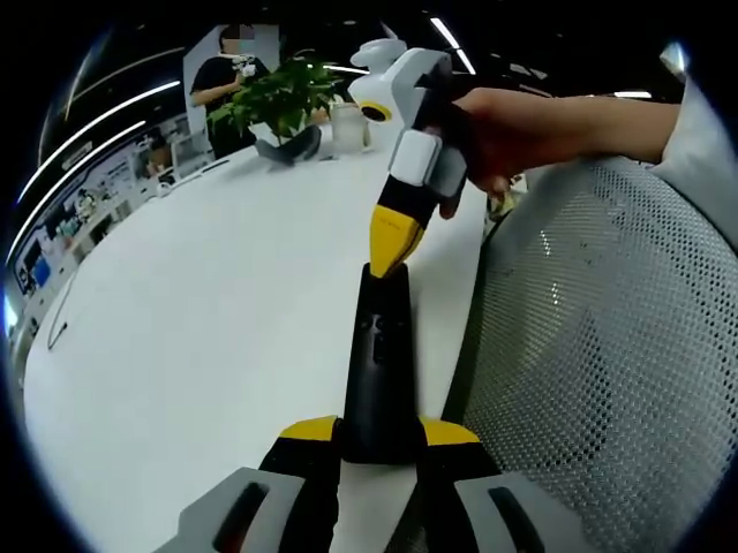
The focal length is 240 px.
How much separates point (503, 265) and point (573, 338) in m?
0.106

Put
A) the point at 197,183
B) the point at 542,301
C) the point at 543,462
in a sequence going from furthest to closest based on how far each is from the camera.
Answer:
the point at 197,183, the point at 542,301, the point at 543,462

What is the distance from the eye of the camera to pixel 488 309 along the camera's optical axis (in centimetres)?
18.9

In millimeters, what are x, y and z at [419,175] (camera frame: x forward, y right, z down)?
(122, 20, -66)

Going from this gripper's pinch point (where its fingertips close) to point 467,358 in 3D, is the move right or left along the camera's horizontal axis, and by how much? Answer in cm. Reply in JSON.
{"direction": "right", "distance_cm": 6.5}

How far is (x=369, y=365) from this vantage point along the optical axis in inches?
5.22

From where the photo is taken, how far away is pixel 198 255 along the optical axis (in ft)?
0.829

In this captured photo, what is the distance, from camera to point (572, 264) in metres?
0.126

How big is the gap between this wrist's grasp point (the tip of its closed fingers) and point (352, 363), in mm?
24

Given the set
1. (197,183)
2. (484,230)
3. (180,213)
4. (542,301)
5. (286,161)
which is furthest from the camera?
(197,183)

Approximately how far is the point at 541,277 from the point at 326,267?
0.183m

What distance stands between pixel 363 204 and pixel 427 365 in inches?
9.61

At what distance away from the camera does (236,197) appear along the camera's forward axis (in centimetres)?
38.5

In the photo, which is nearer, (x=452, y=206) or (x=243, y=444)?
(x=243, y=444)

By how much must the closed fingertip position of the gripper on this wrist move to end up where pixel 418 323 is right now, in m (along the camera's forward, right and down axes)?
(0.053, 0.029, -0.031)

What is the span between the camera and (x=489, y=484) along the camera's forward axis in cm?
5.0

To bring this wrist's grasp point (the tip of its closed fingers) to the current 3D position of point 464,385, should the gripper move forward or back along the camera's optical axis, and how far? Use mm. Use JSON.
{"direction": "forward", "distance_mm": 29}

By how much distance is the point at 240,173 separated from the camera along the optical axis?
0.527m

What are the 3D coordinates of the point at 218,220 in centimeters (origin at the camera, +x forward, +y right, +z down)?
(31.9, -26.6, -12.3)

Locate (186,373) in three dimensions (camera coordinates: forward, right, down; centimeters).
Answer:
(14.0, -15.5, 6.1)

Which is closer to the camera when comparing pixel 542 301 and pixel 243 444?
pixel 243 444

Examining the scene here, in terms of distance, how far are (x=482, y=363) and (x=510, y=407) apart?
43 mm

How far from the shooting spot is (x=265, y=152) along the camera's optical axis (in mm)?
450

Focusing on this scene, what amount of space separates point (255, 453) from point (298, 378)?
58mm

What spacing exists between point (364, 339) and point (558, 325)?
0.121 m

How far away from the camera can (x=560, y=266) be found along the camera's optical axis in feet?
0.446

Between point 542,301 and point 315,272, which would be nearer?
point 542,301
